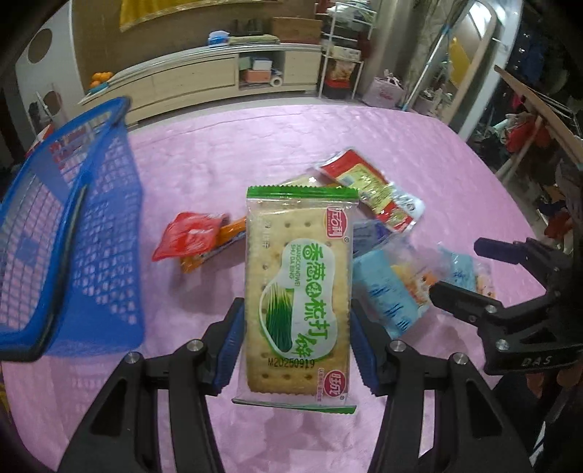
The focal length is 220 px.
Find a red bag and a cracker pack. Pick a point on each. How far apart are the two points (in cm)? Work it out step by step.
Red bag: pixel (191, 235), depth ≈ 18.0 cm
Cracker pack: pixel (298, 268), depth ≈ 11.1 cm
Gap across the image ≈ 9.4 cm
Depth gap = 18.0 - 11.1 = 6.9 cm
Total distance = √(gap across the image² + depth gap²) = √(9.4² + 6.9²) = 11.7 cm
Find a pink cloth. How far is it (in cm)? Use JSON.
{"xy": [197, 165], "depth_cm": 27.5}
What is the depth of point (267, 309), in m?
0.10
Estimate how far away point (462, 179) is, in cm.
33.9
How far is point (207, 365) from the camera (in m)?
0.07
